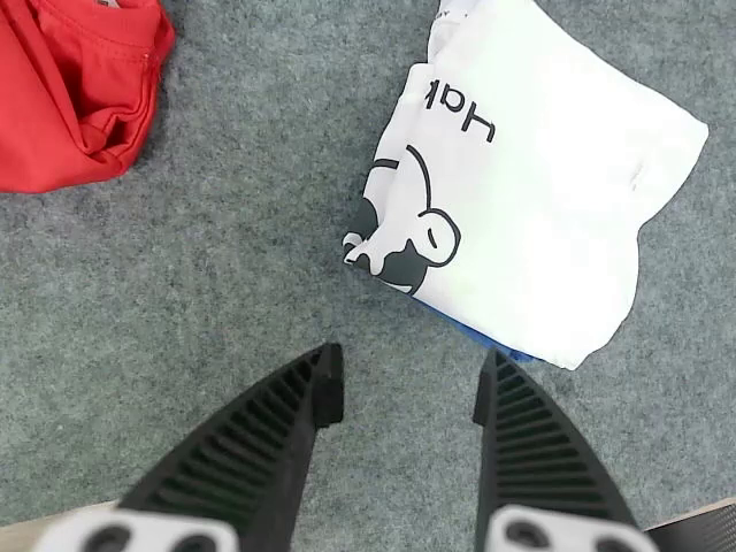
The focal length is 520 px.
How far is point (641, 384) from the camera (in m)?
0.33
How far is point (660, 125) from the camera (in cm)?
26.9
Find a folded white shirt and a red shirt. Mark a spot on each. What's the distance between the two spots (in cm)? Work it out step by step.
Folded white shirt: at (542, 206), depth ≈ 25.7 cm
Red shirt: at (69, 104), depth ≈ 22.3 cm
Offset in the image plane ≈ 21.6 cm
Depth offset = 25.7 - 22.3 = 3.4 cm
Straight-line distance = sqrt(offset in the image plane^2 + depth offset^2) = sqrt(21.6^2 + 3.4^2) = 21.9 cm
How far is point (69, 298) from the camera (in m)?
0.26
